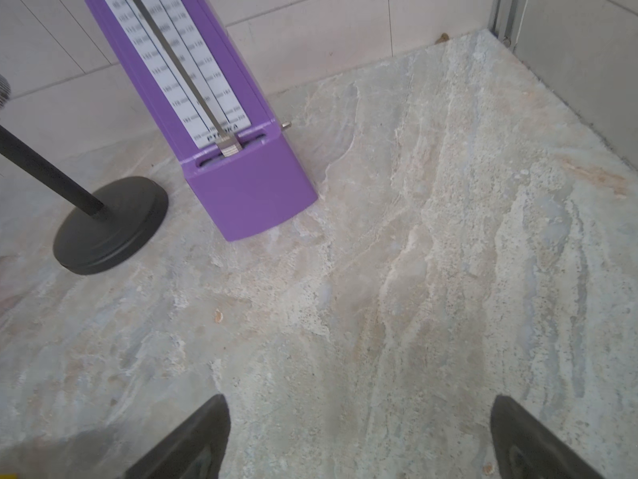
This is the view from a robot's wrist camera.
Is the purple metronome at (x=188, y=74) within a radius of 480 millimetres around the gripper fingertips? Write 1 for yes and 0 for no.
1
